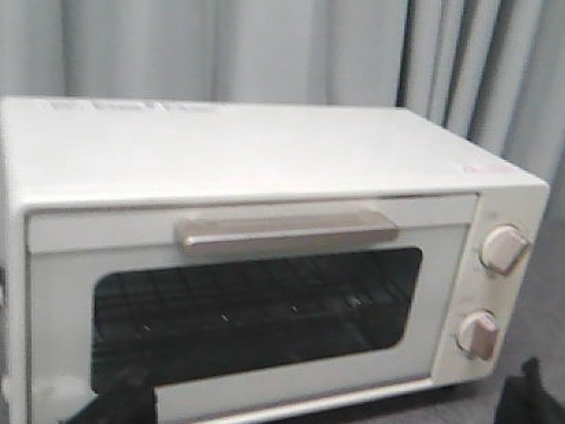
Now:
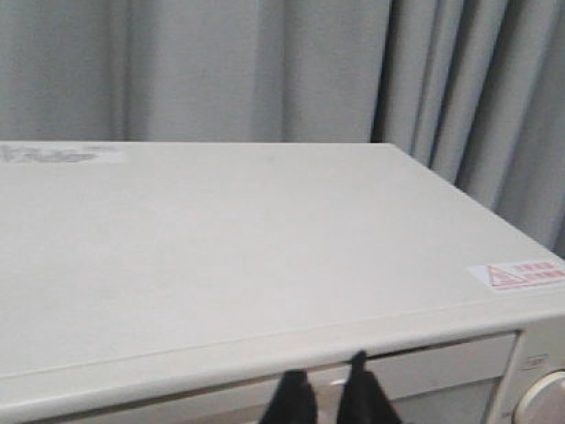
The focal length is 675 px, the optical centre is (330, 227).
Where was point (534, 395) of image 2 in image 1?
[491, 238]
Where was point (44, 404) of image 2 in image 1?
[233, 194]
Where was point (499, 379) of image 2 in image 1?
[469, 225]
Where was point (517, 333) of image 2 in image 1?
[477, 195]
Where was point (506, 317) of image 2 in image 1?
[469, 184]
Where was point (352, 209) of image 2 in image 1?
[380, 138]
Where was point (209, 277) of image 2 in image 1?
[299, 159]
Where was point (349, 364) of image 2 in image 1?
[379, 199]
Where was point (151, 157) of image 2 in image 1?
[251, 109]
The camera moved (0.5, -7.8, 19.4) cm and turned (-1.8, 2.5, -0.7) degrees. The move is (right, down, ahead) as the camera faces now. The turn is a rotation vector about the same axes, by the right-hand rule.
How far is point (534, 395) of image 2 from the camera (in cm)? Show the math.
In image 1: (491, 238)
Lens distortion: small
Corrected for the turn = (491, 238) rotated by (1.8, -2.5, 0.7) degrees = (460, 219)
Parallax in y = 219 - 395 = -176 px
Pixels from centre = 219 - 227 = -8 px
Depth = (focal length * move down - pixels from centre * move ahead) / parallax = (675 * (-7.8) - (-8) * 19.4) / (-176) = (-5265 - (-155.2)) / (-176) = -5109.8 / (-176) = 29.0 cm
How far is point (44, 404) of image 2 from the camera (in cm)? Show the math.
In image 1: (233, 194)
Lens distortion: small
Corrected for the turn = (233, 194) rotated by (1.8, -2.5, 0.7) degrees = (203, 171)
Parallax in y = 171 - 404 = -233 px
Pixels from centre = 171 - 227 = -56 px
Depth = (focal length * move down - pixels from centre * move ahead) / parallax = (675 * (-7.8) - (-56) * 19.4) / (-233) = (-5265 - (-1086.4)) / (-233) = -4178.6 / (-233) = 17.9 cm
